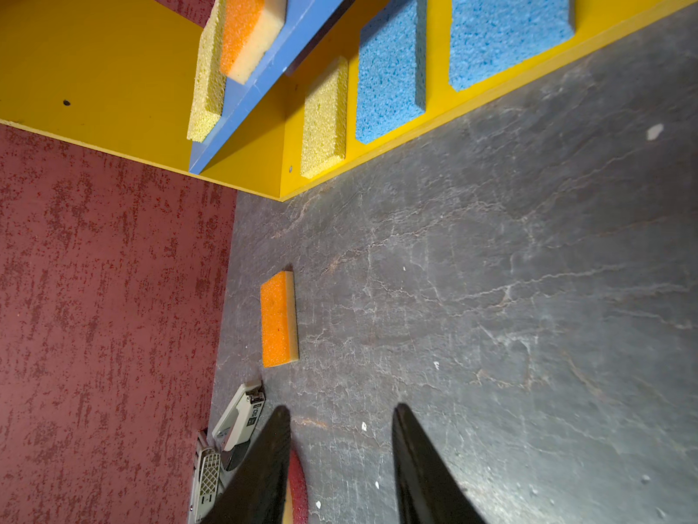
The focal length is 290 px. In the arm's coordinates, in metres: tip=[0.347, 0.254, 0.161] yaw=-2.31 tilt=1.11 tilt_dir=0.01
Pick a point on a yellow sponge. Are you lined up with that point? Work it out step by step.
Yellow sponge: at (325, 104)
Going straight down, the gripper lands at: (533, 385)
Gap right in the picture ≈ -0.170 m
Gap up in the picture ≈ 0.283 m
Picture right, in the arm's axes = (cos(yaw), sin(yaw)) = (cos(-2.31), sin(-2.31)) = (-0.674, -0.739)
Picture up, in the arm's axes = (-sin(yaw), cos(yaw)) = (0.739, -0.674)
Move = gap right × picture right + gap up × picture up = -0.170 × (-0.674, -0.739) + 0.283 × (0.739, -0.674) = (0.324, -0.065) m
Target = tip + move = (0.347, 0.254) + (0.324, -0.065) = (0.671, 0.189) m
Distance to move = √(0.324² + (-0.065)²) = 0.330 m
Lined up (within 0.02 m)? 0.330 ≥ 0.02, so no
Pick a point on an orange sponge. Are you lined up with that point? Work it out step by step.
Orange sponge: at (278, 290)
Going straight down, the gripper lands at: (533, 385)
Gap right in the picture ≈ -0.299 m
Gap up in the picture ≈ 0.086 m
Picture right, in the arm's axes = (cos(yaw), sin(yaw)) = (cos(-2.31), sin(-2.31)) = (-0.674, -0.739)
Picture up, in the arm's axes = (-sin(yaw), cos(yaw)) = (0.739, -0.674)
Move = gap right × picture right + gap up × picture up = -0.299 × (-0.674, -0.739) + 0.086 × (0.739, -0.674) = (0.265, 0.163) m
Target = tip + move = (0.347, 0.254) + (0.265, 0.163) = (0.612, 0.417) m
Distance to move = √(0.265² + 0.163²) = 0.311 m
Lined up (within 0.02 m)? 0.311 ≥ 0.02, so no
